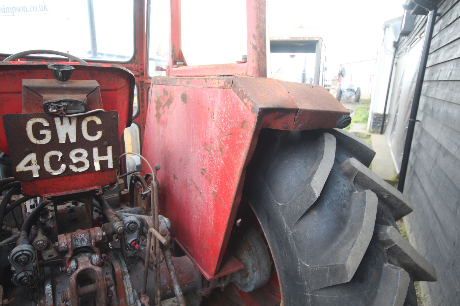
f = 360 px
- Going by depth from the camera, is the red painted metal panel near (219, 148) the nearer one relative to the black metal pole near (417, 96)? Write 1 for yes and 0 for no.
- 1
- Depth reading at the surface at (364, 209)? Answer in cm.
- 90.3 cm
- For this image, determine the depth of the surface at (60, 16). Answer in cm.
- 172.2 cm
